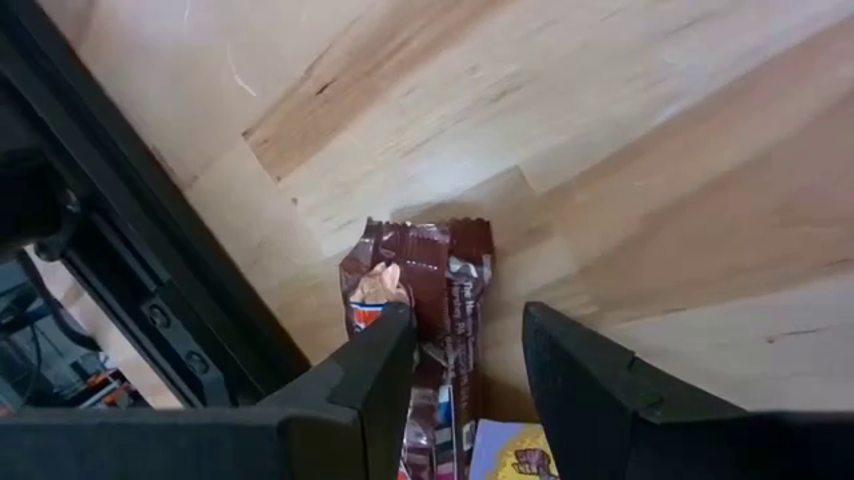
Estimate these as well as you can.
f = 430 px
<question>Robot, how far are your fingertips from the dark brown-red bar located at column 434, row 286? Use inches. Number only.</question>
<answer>0.6</answer>
